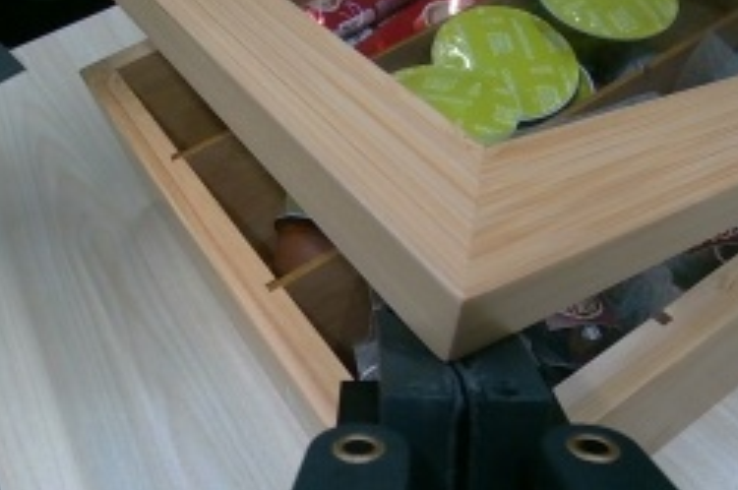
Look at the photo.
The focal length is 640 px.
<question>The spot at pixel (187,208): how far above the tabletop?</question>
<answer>roughly 7.4 cm</answer>
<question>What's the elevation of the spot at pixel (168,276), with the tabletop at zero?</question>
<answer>roughly 0.0 cm</answer>
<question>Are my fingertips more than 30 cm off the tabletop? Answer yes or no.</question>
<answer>no</answer>
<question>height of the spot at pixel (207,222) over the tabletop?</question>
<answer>roughly 7.5 cm</answer>
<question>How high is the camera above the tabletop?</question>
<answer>roughly 20.7 cm</answer>
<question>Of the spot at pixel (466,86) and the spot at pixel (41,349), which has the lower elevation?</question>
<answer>the spot at pixel (41,349)</answer>
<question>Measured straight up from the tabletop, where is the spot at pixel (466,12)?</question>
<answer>roughly 7.7 cm</answer>
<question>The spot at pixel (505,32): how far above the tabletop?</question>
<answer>roughly 7.3 cm</answer>
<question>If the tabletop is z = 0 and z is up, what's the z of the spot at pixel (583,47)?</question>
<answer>roughly 6.7 cm</answer>
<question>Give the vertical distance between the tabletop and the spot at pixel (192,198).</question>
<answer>roughly 7.5 cm</answer>
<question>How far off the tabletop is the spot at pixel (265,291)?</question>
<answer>roughly 7.5 cm</answer>
